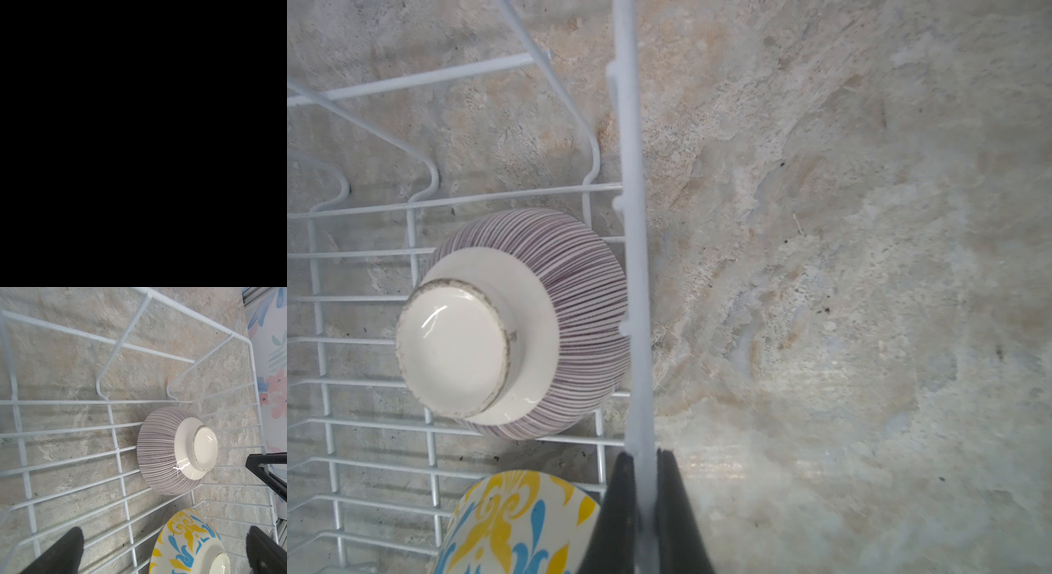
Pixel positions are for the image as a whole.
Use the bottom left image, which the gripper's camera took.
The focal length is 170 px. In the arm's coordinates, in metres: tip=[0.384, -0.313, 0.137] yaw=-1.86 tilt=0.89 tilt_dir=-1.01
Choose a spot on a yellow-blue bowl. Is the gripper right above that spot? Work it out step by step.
Yellow-blue bowl: pixel (186, 547)
Going straight down, the gripper lands at: (93, 502)
Error right in the picture ≈ 0.084 m
Error up in the picture ≈ -0.047 m
Picture right, in the arm's axes = (cos(yaw), sin(yaw)) = (cos(-1.86), sin(-1.86)) = (-0.285, -0.958)
Picture up, in the arm's axes = (-sin(yaw), cos(yaw)) = (0.958, -0.285)
Move = error right * picture right + error up * picture up = 0.084 * (-0.285, -0.958) + (-0.047) * (0.958, -0.285) = (-0.069, -0.067) m
Target = tip + move = (0.384, -0.313) + (-0.069, -0.067) = (0.315, -0.380) m
Distance to move = sqrt((-0.069)^2 + (-0.067)^2) = 0.096 m
Lined up (within 0.02 m)? 0.096 >= 0.02, so no
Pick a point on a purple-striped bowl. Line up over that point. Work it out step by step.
Purple-striped bowl: pixel (171, 453)
Going straight down, the gripper lands at: (93, 502)
Error right in the picture ≈ 0.056 m
Error up in the picture ≈ 0.049 m
Picture right, in the arm's axes = (cos(yaw), sin(yaw)) = (cos(-1.86), sin(-1.86)) = (-0.285, -0.958)
Picture up, in the arm's axes = (-sin(yaw), cos(yaw)) = (0.958, -0.285)
Move = error right * picture right + error up * picture up = 0.056 * (-0.285, -0.958) + 0.049 * (0.958, -0.285) = (0.031, -0.068) m
Target = tip + move = (0.384, -0.313) + (0.031, -0.068) = (0.415, -0.381) m
Distance to move = sqrt(0.031^2 + (-0.068)^2) = 0.075 m
Lined up before moving (within 0.02 m)? 0.075 >= 0.02, so no
